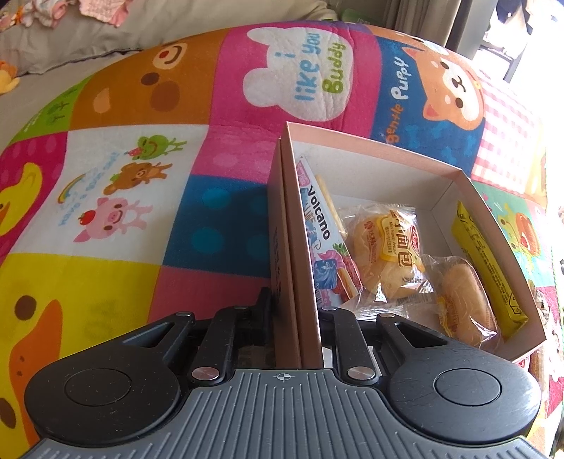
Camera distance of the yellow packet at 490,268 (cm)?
~17.3 cm.
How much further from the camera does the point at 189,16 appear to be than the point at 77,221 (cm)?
~41.9 cm.
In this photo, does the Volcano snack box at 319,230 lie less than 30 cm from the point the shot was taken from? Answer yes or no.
Yes.
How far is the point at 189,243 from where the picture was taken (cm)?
~18.2 cm.
